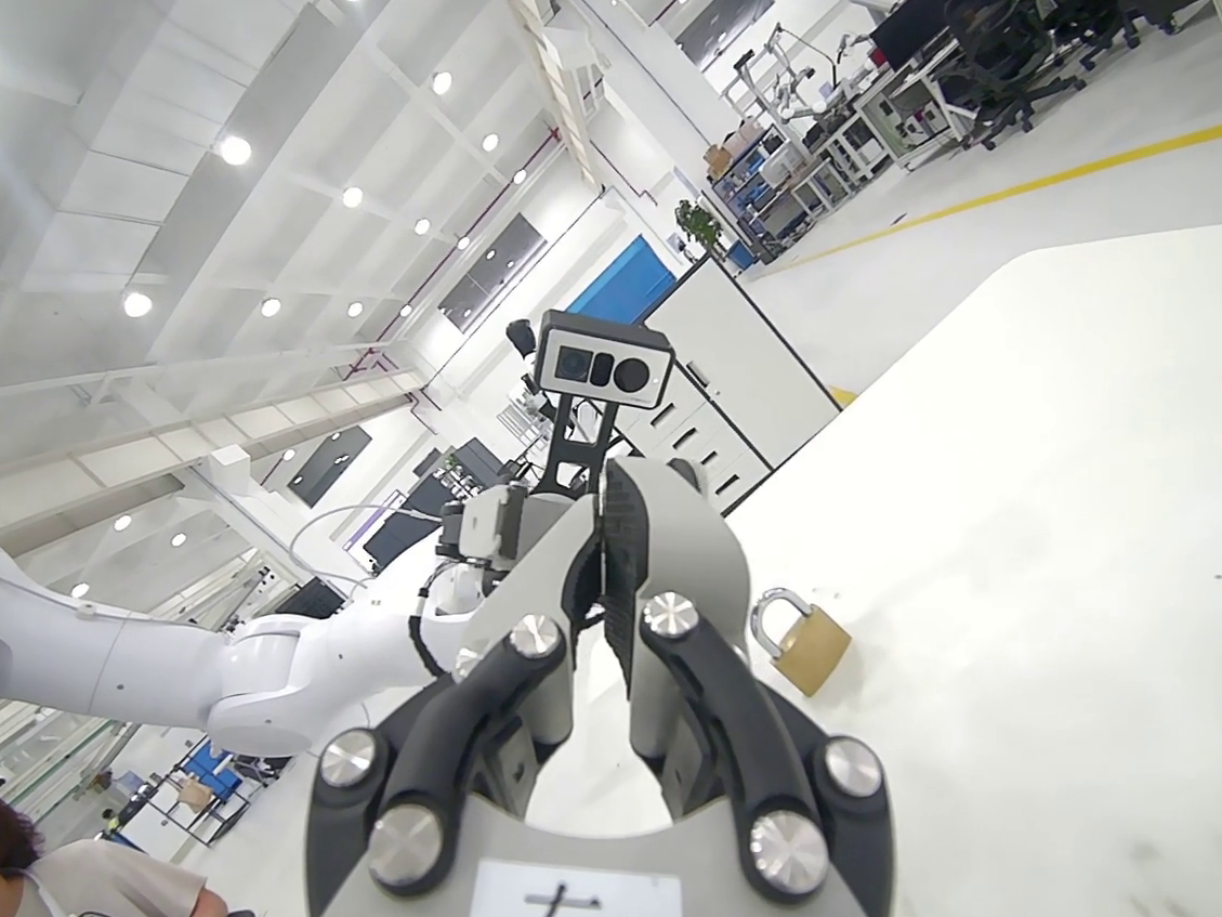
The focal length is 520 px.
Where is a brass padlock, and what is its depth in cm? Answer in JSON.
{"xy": [811, 650], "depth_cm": 29.8}
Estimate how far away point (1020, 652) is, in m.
0.218
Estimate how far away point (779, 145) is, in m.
4.756
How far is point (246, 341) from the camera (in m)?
4.375
